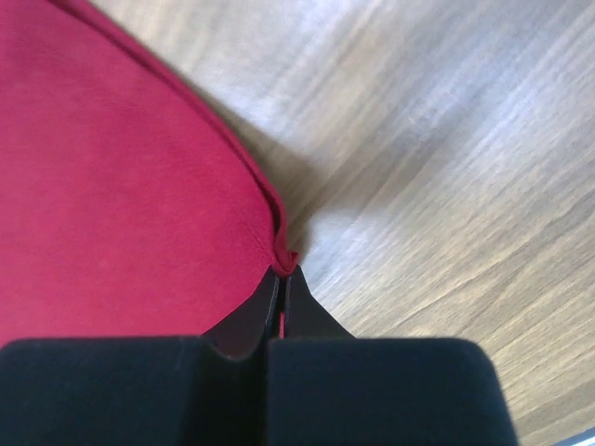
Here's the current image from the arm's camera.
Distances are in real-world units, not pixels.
From point (385,63) to point (257,127) it is 2 in.
From point (561,47) to point (574,328) it is 5 in.
From point (87,146) to point (276,172) it is 3 in.
Measured from the camera, point (574,328) is 7 in away.
Looking through the camera, point (276,172) is about 6 in away.
